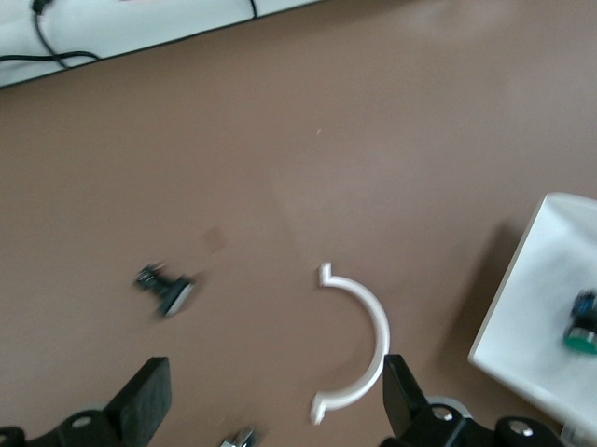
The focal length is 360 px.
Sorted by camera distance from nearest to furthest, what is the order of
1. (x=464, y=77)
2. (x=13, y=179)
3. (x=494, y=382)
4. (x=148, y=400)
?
(x=148, y=400) → (x=13, y=179) → (x=494, y=382) → (x=464, y=77)

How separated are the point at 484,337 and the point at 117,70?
58.6 cm

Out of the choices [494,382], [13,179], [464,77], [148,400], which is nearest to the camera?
[148,400]

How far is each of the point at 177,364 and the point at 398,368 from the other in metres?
0.374

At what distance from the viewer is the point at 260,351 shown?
0.458 m

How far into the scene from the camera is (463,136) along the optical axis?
1.861ft

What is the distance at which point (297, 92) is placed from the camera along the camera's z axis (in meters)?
0.526

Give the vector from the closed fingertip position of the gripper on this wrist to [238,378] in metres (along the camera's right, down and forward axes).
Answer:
(-0.068, 0.126, 0.283)

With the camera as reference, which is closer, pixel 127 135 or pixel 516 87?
pixel 127 135

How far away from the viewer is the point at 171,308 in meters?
0.426

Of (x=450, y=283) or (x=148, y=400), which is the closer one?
(x=148, y=400)

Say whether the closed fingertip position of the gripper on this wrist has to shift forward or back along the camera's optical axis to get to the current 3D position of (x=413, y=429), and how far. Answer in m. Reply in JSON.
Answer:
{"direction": "back", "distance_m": 0.067}

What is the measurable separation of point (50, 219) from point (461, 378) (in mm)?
578

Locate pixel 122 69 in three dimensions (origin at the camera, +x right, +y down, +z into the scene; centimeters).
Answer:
(-24.0, -21.3, 48.2)

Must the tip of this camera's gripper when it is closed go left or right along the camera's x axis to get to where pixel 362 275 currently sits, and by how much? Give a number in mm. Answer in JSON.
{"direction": "right", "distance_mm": 95}

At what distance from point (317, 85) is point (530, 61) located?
0.388m

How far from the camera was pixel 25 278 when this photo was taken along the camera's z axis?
422 millimetres

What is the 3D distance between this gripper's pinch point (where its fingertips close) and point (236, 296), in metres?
0.309

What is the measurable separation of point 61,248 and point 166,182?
147mm

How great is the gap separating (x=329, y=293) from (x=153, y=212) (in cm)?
25.3

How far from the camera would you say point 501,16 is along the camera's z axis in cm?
62.3

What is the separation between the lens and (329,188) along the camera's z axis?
0.511 metres

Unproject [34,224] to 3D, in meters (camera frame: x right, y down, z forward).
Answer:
(-0.322, -0.003, 0.432)

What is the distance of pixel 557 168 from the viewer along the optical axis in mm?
593

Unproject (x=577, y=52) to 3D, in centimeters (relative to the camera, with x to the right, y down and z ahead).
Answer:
(49.4, -31.3, 64.2)

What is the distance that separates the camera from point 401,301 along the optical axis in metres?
0.504

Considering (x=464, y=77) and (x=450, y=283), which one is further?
(x=464, y=77)
